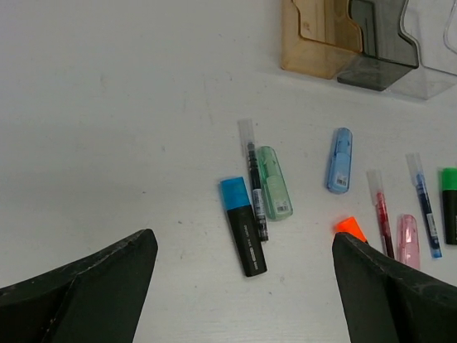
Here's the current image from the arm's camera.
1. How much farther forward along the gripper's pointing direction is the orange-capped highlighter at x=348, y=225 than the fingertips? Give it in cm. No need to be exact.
14 cm more.
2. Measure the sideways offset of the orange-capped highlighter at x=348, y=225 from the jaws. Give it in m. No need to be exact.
0.11 m right, roughly.
